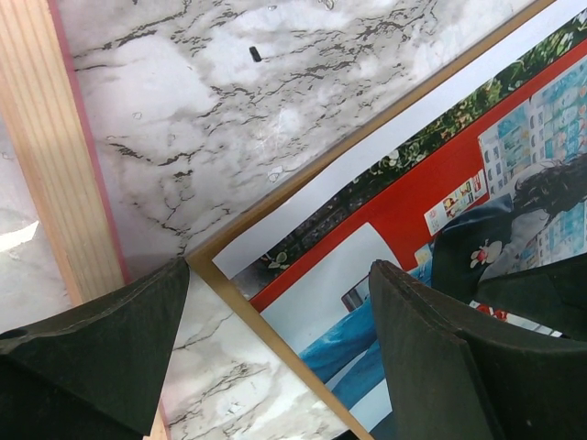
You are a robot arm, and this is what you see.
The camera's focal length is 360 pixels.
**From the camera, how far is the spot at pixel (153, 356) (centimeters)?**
It's about 11.0 cm away.

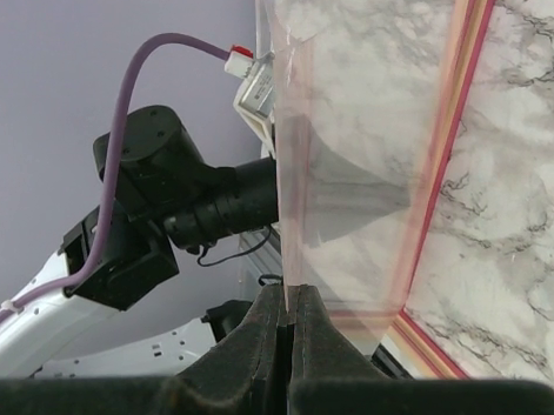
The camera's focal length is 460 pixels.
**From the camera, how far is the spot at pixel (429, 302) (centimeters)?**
It's about 42.1 cm away.

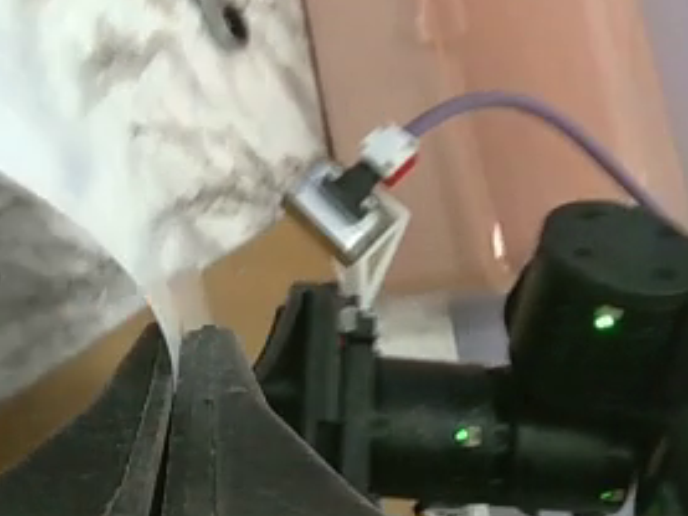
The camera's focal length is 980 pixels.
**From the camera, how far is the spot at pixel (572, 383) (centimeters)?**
It's about 36.2 cm away.

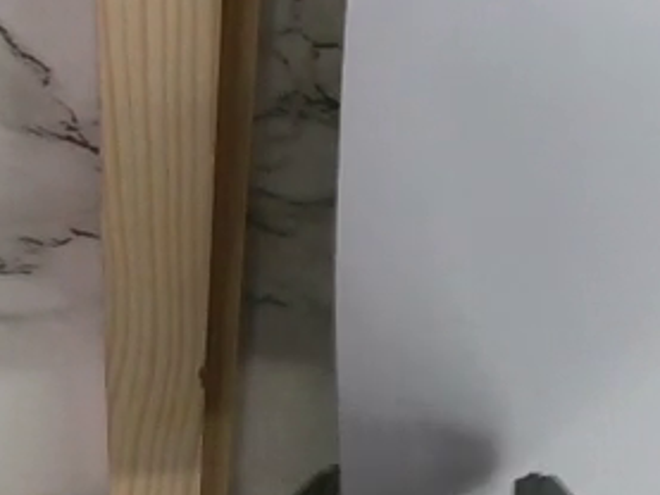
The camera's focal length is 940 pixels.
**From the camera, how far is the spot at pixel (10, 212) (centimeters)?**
It's about 15.1 cm away.

